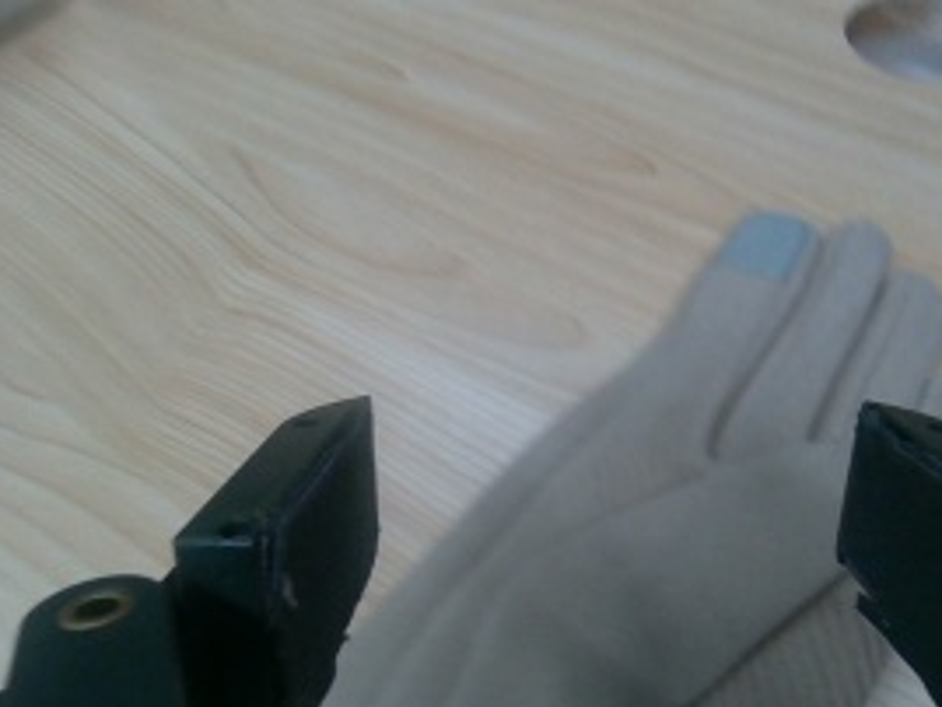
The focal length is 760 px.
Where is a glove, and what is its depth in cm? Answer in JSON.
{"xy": [635, 561], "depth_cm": 14.5}
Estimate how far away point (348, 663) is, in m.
0.157
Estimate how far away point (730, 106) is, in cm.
23.8
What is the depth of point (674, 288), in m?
0.202
